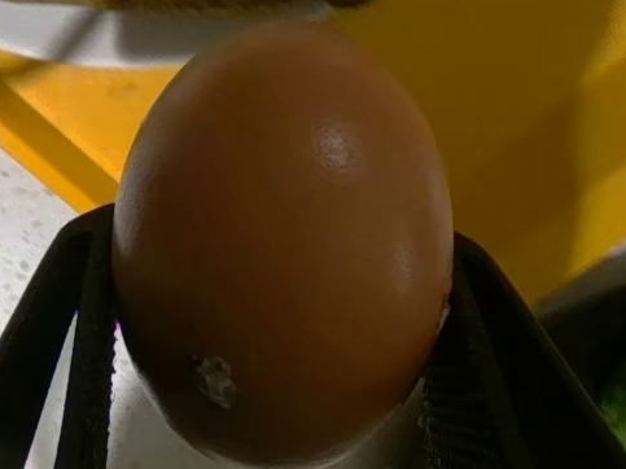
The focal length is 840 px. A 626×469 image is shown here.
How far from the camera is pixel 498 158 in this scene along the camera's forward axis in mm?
283

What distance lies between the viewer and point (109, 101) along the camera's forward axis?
0.245m

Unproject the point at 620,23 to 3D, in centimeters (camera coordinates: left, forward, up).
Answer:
(-8.9, 26.8, 6.2)

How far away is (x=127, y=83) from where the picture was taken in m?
0.243

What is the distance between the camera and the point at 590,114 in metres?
0.273

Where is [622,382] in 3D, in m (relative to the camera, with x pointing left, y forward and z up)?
(-0.107, 0.310, -0.053)

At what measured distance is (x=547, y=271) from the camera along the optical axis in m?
0.276

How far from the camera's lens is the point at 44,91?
0.238m

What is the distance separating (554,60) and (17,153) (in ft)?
0.537

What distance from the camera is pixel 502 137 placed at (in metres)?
0.281

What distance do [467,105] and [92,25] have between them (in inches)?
4.73

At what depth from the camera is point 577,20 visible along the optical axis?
26.5 cm

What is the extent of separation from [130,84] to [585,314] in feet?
0.582

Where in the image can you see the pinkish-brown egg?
(283, 245)
